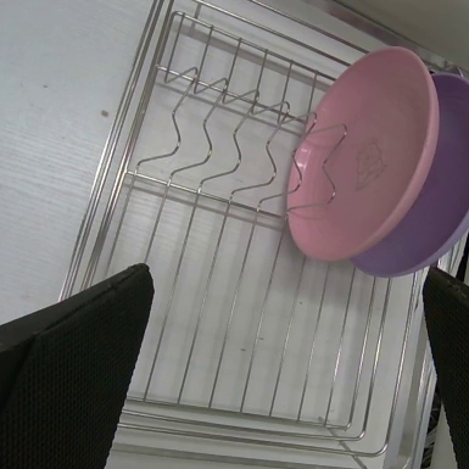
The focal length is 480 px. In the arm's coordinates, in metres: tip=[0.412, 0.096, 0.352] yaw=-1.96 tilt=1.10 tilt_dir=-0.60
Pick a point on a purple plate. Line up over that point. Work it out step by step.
Purple plate: at (442, 213)
Where the gripper would land: (166, 294)
Offset right in the picture ≈ 0.202 m
Offset up in the picture ≈ 0.068 m
Picture right, in the arm's axes = (cos(yaw), sin(yaw)) = (cos(-1.96), sin(-1.96)) = (-0.379, -0.925)
Picture up, in the arm's axes = (-sin(yaw), cos(yaw)) = (0.925, -0.379)
Move = offset right × picture right + offset up × picture up = 0.202 × (-0.379, -0.925) + 0.068 × (0.925, -0.379) = (-0.014, -0.213) m
Target = tip + move = (0.412, 0.096) + (-0.014, -0.213) = (0.398, -0.117) m
Length of the move = √((-0.014)² + (-0.213)²) = 0.213 m
Lined up to begin with (within 0.02 m)? 0.213 ≥ 0.02, so no
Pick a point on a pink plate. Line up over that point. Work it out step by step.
Pink plate: at (363, 156)
Where the gripper would land: (166, 294)
Offset right in the picture ≈ 0.157 m
Offset up in the picture ≈ 0.127 m
Picture right, in the arm's axes = (cos(yaw), sin(yaw)) = (cos(-1.96), sin(-1.96)) = (-0.379, -0.925)
Picture up, in the arm's axes = (-sin(yaw), cos(yaw)) = (0.925, -0.379)
Move = offset right × picture right + offset up × picture up = 0.157 × (-0.379, -0.925) + 0.127 × (0.925, -0.379) = (0.058, -0.193) m
Target = tip + move = (0.412, 0.096) + (0.058, -0.193) = (0.470, -0.097) m
Length of the move = √(0.058² + (-0.193)²) = 0.202 m
Lined up to begin with (within 0.02 m)? 0.202 ≥ 0.02, so no
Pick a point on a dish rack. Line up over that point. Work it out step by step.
Dish rack: at (285, 359)
Where the gripper would land: (166, 294)
Offset right in the picture ≈ 0.124 m
Offset up in the picture ≈ -0.065 m
Picture right, in the arm's axes = (cos(yaw), sin(yaw)) = (cos(-1.96), sin(-1.96)) = (-0.379, -0.925)
Picture up, in the arm's axes = (-sin(yaw), cos(yaw)) = (0.925, -0.379)
Move = offset right × picture right + offset up × picture up = 0.124 × (-0.379, -0.925) + (-0.065) × (0.925, -0.379) = (-0.107, -0.090) m
Target = tip + move = (0.412, 0.096) + (-0.107, -0.090) = (0.305, 0.006) m
Length of the move = √((-0.107)² + (-0.090)²) = 0.140 m
Lined up to begin with (within 0.02 m)? 0.140 ≥ 0.02, so no
